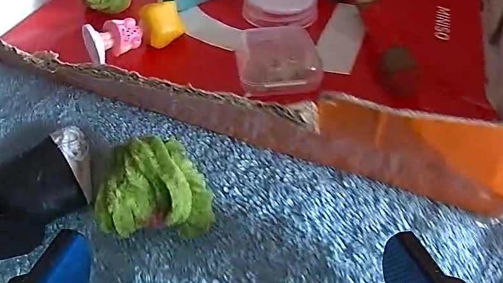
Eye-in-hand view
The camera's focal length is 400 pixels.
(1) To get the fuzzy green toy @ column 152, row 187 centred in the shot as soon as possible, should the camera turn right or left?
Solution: left
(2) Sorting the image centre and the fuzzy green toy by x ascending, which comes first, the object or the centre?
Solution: the object
